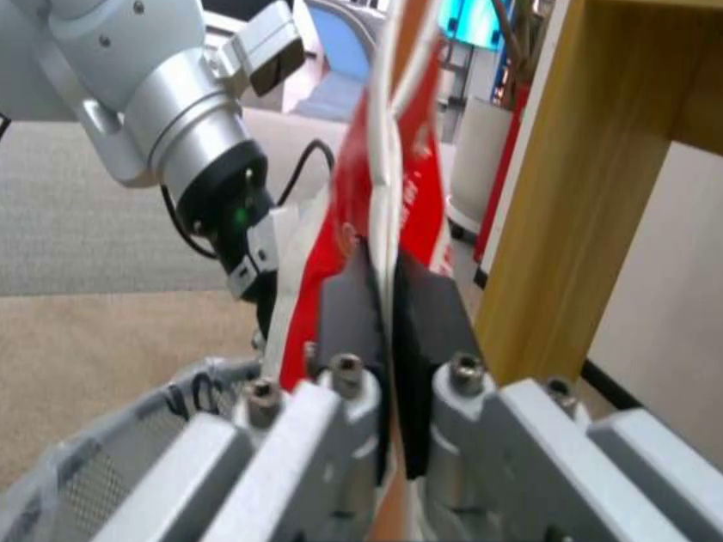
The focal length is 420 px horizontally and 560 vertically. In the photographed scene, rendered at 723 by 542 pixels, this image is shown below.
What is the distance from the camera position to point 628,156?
842 millimetres

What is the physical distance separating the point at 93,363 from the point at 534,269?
35.22 inches

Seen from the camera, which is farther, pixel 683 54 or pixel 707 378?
pixel 707 378

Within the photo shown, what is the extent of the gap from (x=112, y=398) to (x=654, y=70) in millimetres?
1118

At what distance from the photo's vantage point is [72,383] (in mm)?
773

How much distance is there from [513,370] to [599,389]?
1.969 feet

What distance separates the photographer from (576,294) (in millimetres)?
922

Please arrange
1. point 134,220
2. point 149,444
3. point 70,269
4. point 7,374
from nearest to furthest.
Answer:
point 149,444, point 7,374, point 70,269, point 134,220

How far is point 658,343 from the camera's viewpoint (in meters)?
1.20

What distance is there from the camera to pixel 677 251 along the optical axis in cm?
115.8

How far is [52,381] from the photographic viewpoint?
2.510 ft

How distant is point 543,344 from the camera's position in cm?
92.9

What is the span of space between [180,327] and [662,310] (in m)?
1.29

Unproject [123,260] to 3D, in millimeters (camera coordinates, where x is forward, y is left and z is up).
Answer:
(1174, 698, 23)

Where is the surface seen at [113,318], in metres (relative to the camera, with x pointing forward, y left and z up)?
(0.939, 0.581, -0.083)

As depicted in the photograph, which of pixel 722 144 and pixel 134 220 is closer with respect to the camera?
pixel 722 144

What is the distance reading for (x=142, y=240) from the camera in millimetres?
1274

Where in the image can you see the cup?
[419, 175]
